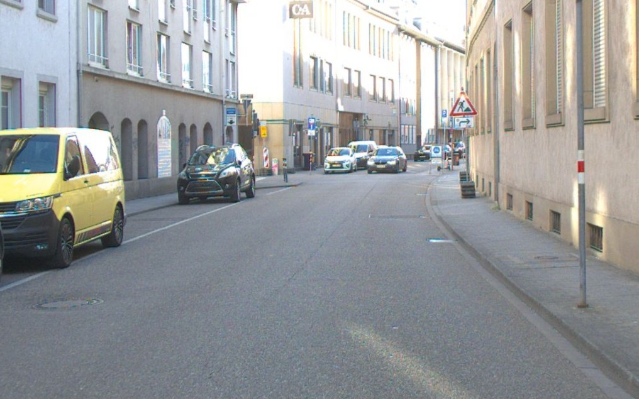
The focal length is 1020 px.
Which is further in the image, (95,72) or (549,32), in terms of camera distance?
(95,72)

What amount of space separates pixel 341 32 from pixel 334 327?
66.9m

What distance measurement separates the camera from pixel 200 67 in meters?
39.8

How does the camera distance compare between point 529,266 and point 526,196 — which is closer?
point 529,266

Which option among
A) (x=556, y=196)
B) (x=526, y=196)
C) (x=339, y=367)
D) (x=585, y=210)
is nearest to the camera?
(x=339, y=367)

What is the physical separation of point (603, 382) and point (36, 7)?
1894 centimetres

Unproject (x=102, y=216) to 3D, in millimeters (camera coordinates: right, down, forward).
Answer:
(-3353, 244, 15858)

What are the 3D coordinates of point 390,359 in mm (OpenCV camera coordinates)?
(525, 1121, 7536)

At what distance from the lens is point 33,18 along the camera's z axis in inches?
899

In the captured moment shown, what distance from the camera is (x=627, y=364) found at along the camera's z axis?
7065 millimetres

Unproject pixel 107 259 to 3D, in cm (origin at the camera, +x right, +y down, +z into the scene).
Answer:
(-316, 86, 1537)

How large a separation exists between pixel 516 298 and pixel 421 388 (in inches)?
172

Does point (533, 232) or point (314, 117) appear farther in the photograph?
point (314, 117)

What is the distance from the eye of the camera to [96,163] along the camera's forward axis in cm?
1592

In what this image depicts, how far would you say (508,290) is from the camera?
37.7ft

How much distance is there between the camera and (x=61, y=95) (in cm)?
2471

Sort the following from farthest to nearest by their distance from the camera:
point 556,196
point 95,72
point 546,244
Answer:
point 95,72 > point 556,196 > point 546,244

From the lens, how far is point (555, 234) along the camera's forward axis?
16.6m

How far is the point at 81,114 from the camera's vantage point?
26129mm

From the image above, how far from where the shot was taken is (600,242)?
13854 mm

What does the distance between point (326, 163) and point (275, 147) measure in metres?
3.71

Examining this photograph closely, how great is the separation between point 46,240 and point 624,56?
7.66 meters

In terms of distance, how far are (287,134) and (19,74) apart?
37892mm
